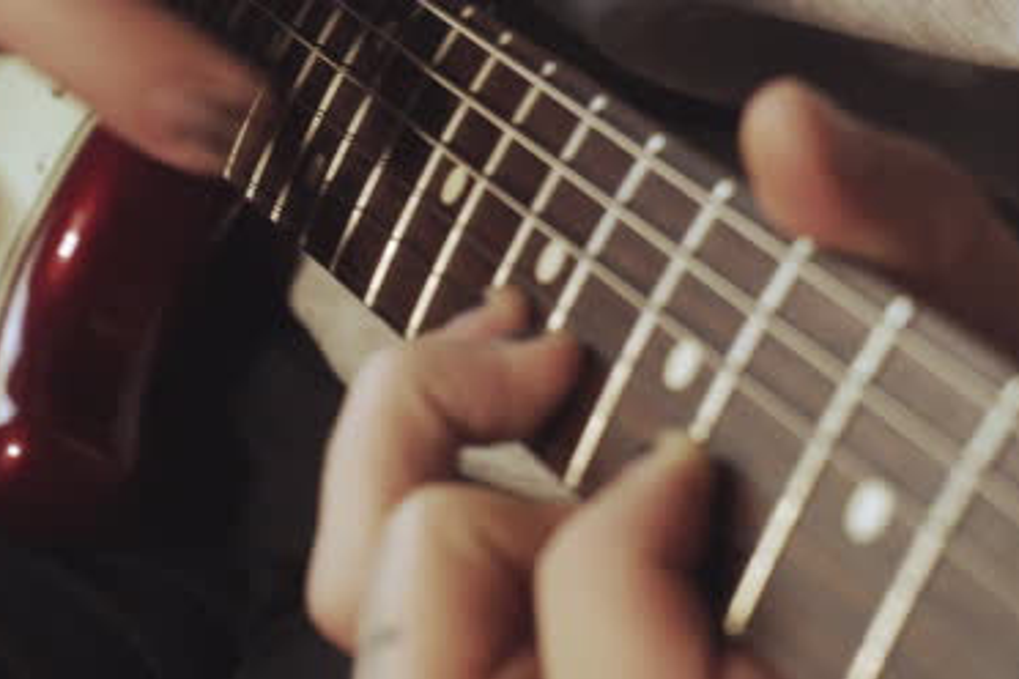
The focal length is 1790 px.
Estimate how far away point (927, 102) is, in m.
0.295
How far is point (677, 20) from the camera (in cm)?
31.0
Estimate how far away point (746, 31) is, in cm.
30.5
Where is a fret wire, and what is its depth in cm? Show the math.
Location: (812, 466)
Edges: (727, 631), (902, 299)
Apparent size = sqrt((902 - 727)**2 + (631 - 299)**2) = 375 px
Real size ~ 4.5 cm
Depth = focal length * real size / apparent size = 1790 * 4.5 / 375 = 21.5 cm
